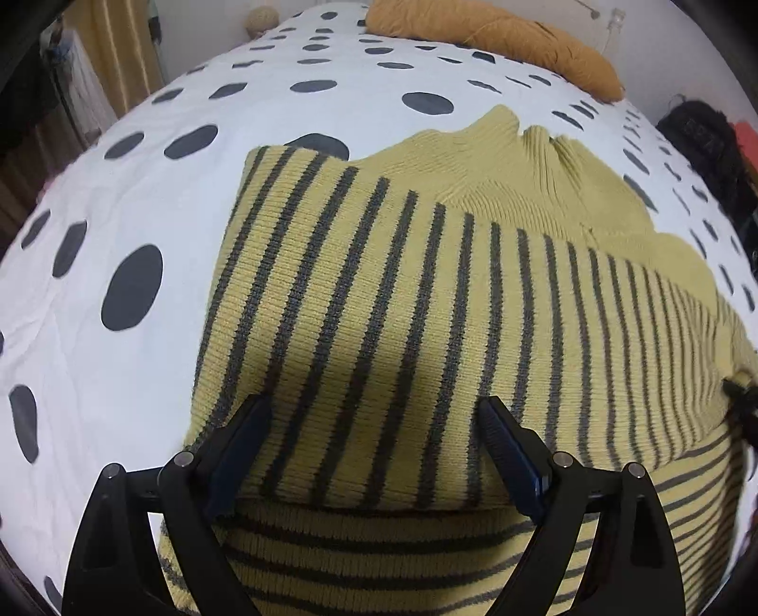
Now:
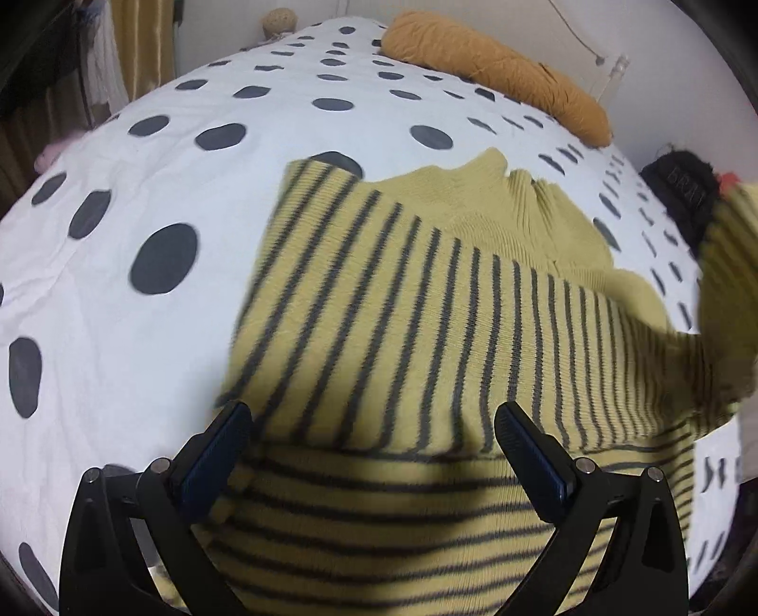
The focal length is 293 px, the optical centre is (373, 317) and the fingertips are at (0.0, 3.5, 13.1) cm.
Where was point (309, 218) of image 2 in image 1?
[270, 213]
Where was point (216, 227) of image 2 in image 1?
[181, 241]
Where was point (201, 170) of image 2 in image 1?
[170, 182]
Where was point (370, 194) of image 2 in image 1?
[343, 174]
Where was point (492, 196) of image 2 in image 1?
[506, 159]
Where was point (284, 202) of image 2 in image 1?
[242, 198]
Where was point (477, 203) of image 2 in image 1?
[489, 168]
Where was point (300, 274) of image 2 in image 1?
[267, 276]
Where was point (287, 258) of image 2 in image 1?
[249, 259]
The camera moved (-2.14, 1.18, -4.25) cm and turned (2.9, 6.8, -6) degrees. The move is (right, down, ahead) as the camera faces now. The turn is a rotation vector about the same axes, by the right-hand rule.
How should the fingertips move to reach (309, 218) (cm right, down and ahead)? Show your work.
In image 1: (270, 213)
Lens distortion: small
Corrected for the turn = (270, 213) rotated by (-2.9, -6.8, 6) degrees = (243, 213)
Shift in x = 243 - 309 = -66 px
Pixels from centre = 243 - 373 = -130 px
Depth = (focal length × move right - pixels from centre × move ahead) / shift = (293 × (-2.14) - (-130) × (-4.25)) / (-66) = (-627.02 - 552.5) / (-66) = -1179.52 / (-66) = 17.9 cm
Right of the camera ≈ -4.1 cm
Down from the camera ≈ -6.4 cm
From the fingertips = (right, down, depth) - fingertips = (-4.1, -6.4, 17.9) - (0.0, 3.5, 13.1) = (-4.1, -9.9, 4.8) cm
Between the fingers? no
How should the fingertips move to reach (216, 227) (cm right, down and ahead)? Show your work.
In image 1: (181, 241)
Lens distortion: too large to triangulate
Depth ≈ 18.5 cm
Right of the camera ≈ -11.5 cm
Down from the camera ≈ -6.6 cm
From the fingertips = (right, down, depth) - fingertips = (-11.5, -6.6, 18.5) - (0.0, 3.5, 13.1) = (-11.5, -10.1, 5.4) cm
Between the fingers? no
